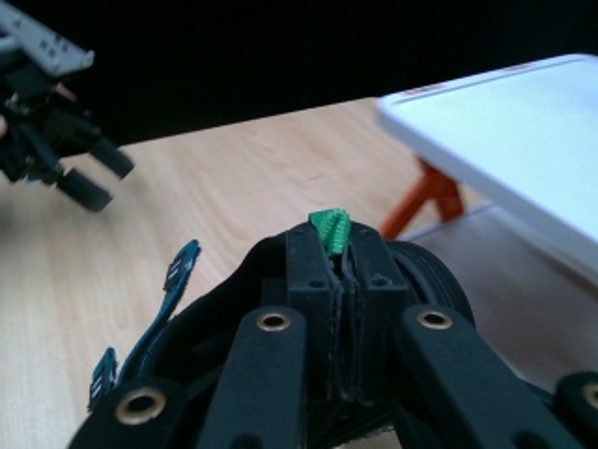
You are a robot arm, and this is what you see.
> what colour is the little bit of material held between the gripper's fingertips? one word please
green
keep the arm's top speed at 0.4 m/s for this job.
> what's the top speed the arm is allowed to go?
the arm's top speed is 0.4 m/s.
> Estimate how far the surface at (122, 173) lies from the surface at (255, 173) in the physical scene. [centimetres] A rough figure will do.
approx. 15 cm
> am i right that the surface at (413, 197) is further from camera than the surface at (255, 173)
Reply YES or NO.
NO
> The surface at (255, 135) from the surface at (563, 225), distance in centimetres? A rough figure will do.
approx. 43 cm
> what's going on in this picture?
a black gripper is pinching a small piece of woven material above a wooden surface, with a white raised platform on the right and another robot gripper on the left.
